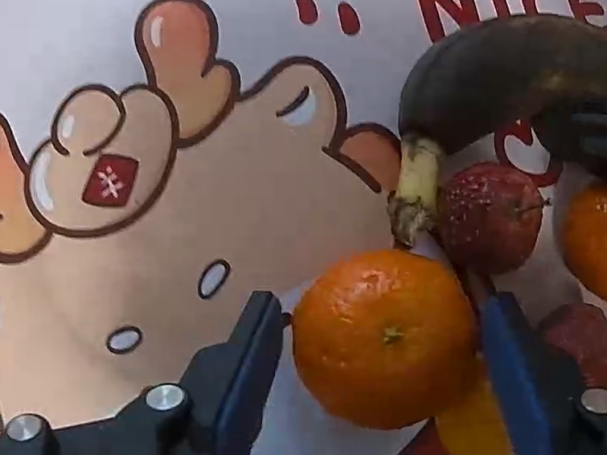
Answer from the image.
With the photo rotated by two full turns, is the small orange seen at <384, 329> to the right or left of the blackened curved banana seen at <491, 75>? left
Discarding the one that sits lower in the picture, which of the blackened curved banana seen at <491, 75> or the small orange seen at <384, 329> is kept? the blackened curved banana
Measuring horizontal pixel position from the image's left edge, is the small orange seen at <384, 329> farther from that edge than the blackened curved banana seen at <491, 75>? no
